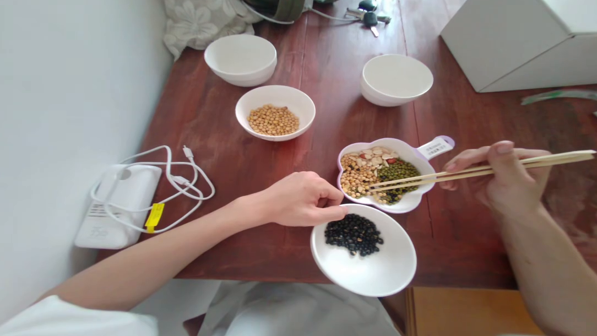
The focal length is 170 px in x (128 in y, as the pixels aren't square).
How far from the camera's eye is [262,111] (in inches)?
11.69

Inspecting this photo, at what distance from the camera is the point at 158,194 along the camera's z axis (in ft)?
0.929

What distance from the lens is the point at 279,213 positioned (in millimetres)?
212

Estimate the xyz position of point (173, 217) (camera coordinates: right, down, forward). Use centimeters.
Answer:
(-19.0, 9.9, 27.5)

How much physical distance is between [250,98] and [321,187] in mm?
212

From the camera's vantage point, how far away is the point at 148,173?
0.882 ft

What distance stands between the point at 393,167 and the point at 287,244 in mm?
224

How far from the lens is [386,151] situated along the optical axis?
28.1 centimetres

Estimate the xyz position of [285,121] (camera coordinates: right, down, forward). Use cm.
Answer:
(-2.2, -10.8, 30.3)

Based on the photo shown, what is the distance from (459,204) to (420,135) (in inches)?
6.56

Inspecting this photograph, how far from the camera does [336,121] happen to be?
0.317 m

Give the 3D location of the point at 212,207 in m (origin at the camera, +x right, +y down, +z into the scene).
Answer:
(-0.133, 0.080, 0.279)

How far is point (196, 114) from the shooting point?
0.319m

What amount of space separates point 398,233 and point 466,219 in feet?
0.495

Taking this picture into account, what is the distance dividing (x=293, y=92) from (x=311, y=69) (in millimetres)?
139

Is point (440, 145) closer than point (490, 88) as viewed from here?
Yes

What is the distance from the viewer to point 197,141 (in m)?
0.306

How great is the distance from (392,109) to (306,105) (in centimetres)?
17.5

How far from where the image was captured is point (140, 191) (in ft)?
0.857

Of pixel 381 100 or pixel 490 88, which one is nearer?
pixel 381 100
